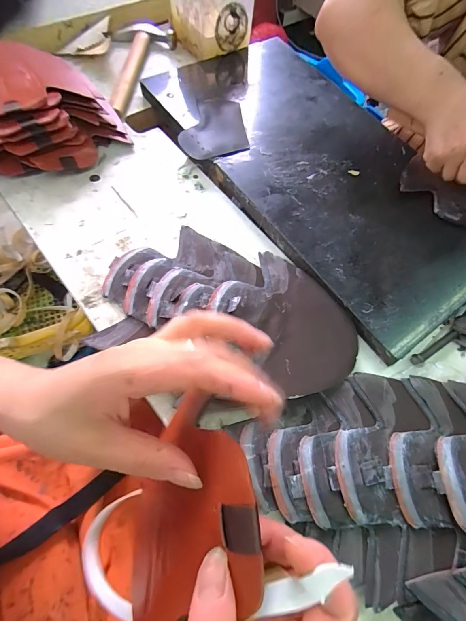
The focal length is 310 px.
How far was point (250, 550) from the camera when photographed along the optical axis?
13.3 centimetres

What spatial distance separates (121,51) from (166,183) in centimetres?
33.4

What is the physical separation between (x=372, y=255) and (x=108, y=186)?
39.1 cm

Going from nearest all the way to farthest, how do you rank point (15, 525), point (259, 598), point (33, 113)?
1. point (259, 598)
2. point (15, 525)
3. point (33, 113)

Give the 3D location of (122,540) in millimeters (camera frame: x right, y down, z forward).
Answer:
(-135, 283, 376)

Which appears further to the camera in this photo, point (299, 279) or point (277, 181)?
point (277, 181)

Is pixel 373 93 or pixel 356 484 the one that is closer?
pixel 356 484

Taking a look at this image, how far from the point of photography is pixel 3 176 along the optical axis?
0.473m

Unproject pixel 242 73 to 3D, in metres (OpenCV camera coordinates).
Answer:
(0.022, -0.474, 0.655)

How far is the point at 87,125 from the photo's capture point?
48.4cm

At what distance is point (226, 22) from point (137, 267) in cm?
48.9

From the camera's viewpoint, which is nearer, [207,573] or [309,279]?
[207,573]

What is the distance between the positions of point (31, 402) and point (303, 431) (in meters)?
0.251

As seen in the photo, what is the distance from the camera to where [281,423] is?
32.9cm

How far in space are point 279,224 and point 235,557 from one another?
38.1 centimetres

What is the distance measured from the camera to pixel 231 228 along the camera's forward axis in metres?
0.455

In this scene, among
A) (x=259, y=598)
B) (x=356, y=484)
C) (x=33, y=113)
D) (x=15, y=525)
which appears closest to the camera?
(x=259, y=598)

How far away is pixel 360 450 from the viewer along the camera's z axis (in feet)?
0.990

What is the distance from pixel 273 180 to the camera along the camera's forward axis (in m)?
0.470

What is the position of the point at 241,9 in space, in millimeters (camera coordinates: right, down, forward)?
(18, -519, 571)

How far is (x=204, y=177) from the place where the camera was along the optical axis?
49.4cm

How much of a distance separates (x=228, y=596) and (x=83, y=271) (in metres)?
0.386

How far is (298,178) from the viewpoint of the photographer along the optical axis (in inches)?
18.76
